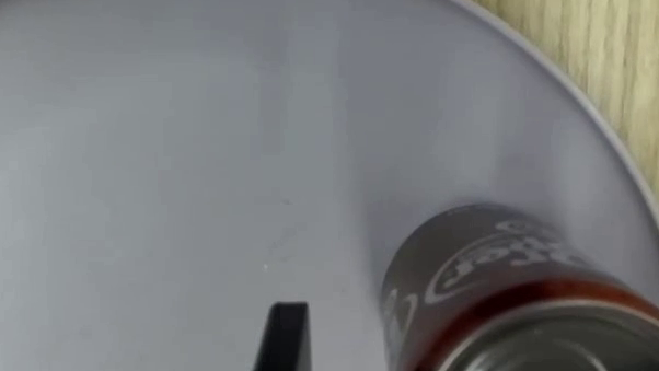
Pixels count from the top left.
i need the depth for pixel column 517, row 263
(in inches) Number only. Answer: 5.8
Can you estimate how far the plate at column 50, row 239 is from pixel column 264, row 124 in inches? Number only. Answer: 2.8
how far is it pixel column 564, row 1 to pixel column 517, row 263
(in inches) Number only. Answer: 4.0
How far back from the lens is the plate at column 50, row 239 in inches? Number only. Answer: 9.3
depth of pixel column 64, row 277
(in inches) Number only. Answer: 9.4
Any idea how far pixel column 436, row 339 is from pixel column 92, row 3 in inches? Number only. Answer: 5.6
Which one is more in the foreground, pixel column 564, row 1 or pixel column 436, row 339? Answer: pixel column 436, row 339
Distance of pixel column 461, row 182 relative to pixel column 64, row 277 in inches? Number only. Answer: 4.7
